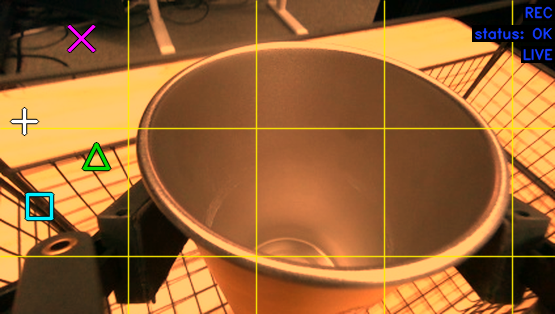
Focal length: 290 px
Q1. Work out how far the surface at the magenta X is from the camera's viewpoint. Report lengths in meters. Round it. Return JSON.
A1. {"result_m": 1.40}

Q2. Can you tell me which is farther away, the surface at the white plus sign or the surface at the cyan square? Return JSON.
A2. {"result": "surface at the white plus sign"}

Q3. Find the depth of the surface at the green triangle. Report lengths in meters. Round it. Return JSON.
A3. {"result_m": 0.23}

